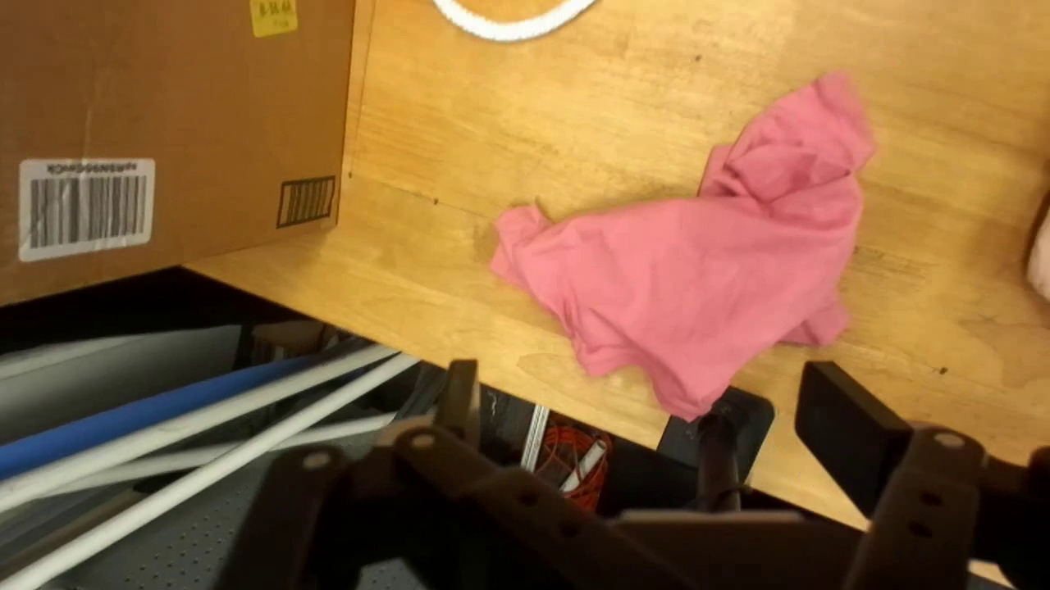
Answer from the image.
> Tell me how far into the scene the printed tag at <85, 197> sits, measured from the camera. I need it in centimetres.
32 cm
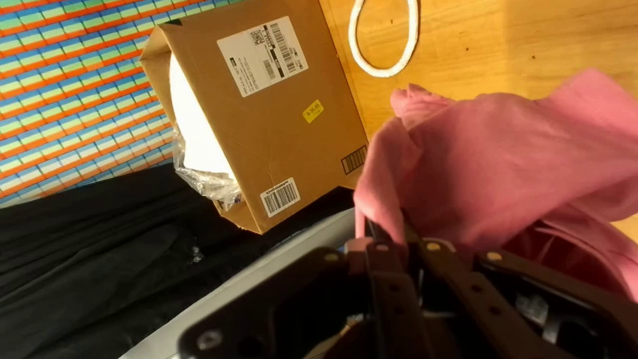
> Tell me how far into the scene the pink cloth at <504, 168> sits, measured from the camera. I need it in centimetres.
17 cm
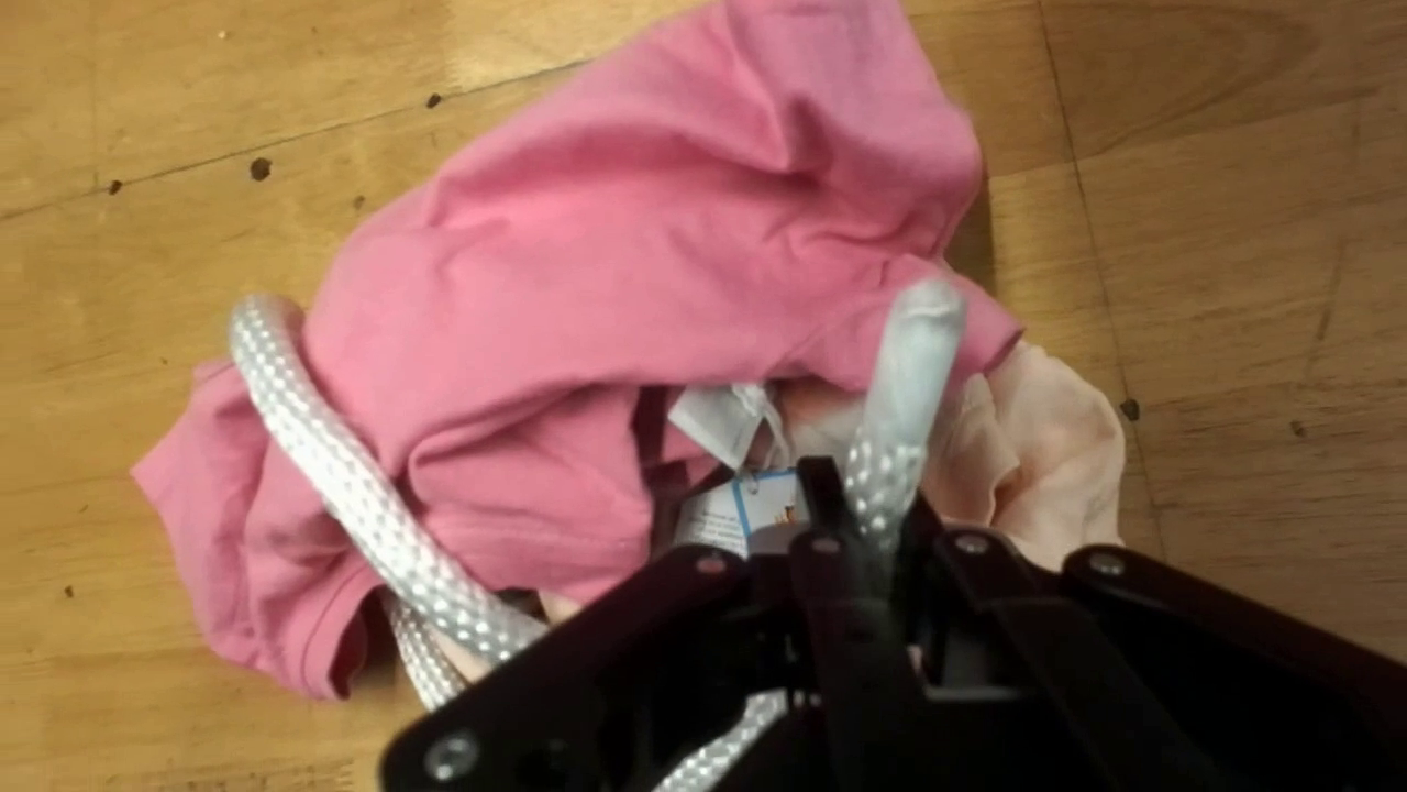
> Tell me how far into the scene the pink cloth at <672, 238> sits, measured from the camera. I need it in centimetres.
17 cm
